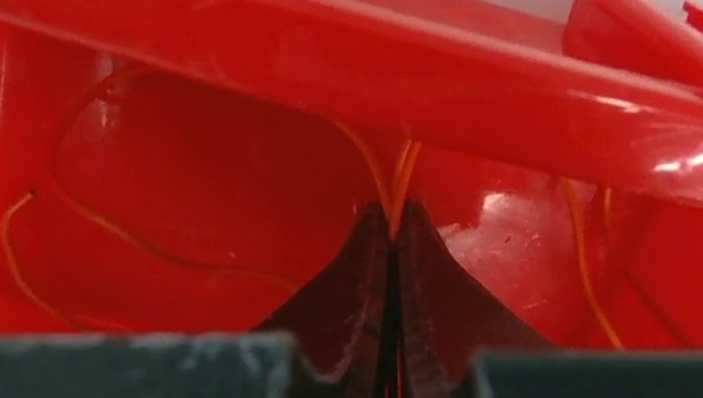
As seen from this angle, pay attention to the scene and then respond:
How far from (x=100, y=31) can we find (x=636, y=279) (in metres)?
0.122

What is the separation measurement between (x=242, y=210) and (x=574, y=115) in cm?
9.7

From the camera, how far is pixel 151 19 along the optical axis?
7.3cm

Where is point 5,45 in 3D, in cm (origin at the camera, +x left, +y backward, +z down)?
(7.1, -14.4, -3.2)

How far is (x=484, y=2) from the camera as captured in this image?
13.1cm

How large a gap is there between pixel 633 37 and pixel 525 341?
56 millimetres

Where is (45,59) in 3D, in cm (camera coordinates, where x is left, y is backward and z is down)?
(6.4, -14.5, -2.9)

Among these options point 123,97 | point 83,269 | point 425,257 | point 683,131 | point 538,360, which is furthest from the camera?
point 83,269

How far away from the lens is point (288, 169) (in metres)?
0.151

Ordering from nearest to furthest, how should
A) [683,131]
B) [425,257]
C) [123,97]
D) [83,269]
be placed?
[683,131] < [425,257] < [123,97] < [83,269]

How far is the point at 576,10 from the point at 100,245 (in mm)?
118

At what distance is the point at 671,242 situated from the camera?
138 millimetres

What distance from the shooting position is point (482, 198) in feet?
0.492

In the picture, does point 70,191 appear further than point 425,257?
Yes

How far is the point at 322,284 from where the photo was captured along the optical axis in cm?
9.9

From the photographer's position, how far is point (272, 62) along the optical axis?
0.074 metres

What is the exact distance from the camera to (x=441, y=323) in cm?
8.3

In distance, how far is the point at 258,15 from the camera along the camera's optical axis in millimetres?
72

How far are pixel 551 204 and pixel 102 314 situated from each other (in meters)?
0.110

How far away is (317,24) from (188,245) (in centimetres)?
10.1

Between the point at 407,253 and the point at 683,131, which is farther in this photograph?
the point at 407,253

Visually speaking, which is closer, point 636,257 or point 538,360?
point 538,360

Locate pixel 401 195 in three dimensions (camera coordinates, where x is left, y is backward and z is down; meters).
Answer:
(-0.011, -0.145, -0.001)
